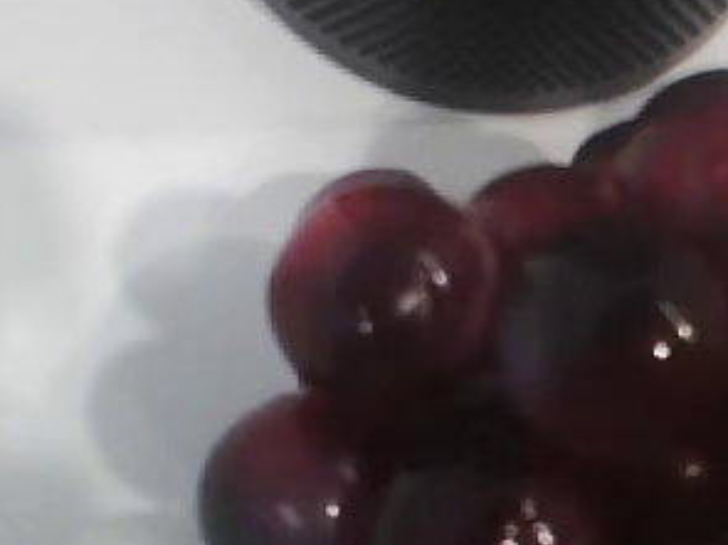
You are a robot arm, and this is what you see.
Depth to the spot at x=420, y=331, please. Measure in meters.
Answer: 0.092
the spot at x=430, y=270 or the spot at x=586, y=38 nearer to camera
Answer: spot at x=430, y=270
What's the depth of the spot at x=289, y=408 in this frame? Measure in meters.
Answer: 0.100
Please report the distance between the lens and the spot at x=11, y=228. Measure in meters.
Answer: 0.151
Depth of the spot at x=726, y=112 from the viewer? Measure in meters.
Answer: 0.098
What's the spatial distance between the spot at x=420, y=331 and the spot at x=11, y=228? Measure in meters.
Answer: 0.075
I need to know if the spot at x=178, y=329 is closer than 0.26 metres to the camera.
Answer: yes
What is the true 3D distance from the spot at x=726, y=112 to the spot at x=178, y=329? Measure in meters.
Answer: 0.074
